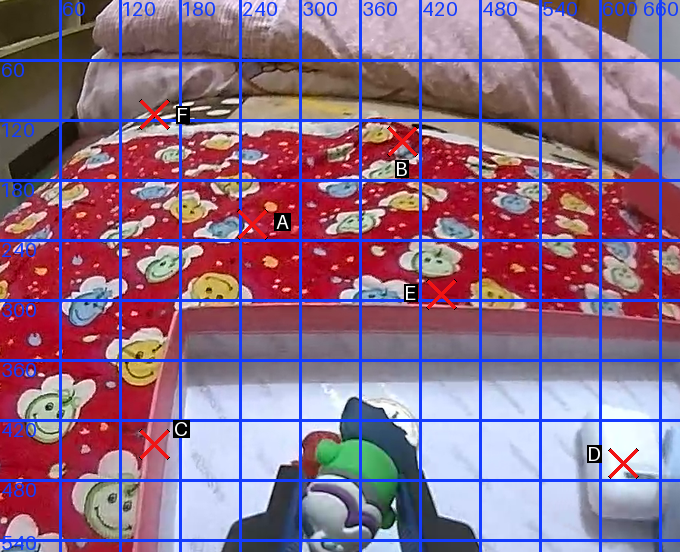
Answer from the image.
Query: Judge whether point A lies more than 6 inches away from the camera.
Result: Yes.
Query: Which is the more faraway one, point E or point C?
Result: Point E.
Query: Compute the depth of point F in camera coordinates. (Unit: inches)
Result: About 23.7 inches.
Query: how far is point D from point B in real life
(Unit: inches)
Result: About 14.1 inches.
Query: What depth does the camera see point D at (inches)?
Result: About 6.2 inches.
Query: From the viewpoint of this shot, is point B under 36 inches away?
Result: Yes.
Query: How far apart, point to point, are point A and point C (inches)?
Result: About 7.5 inches.
